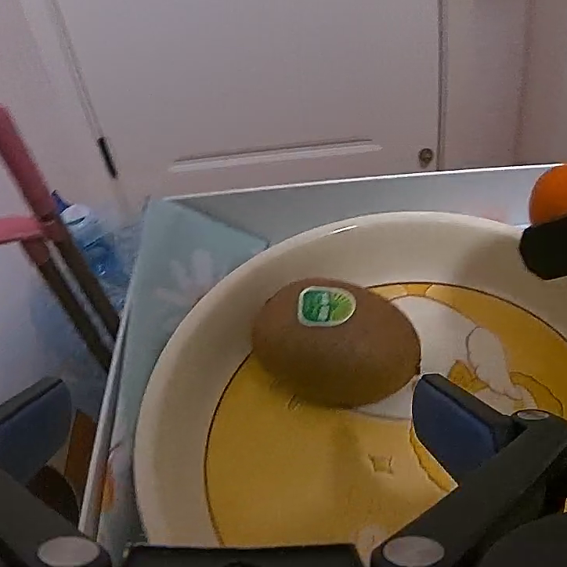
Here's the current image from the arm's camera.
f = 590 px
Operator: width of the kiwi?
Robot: roughly 5.9 centimetres
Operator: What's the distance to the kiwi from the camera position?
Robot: The camera is 20.9 centimetres from the kiwi.
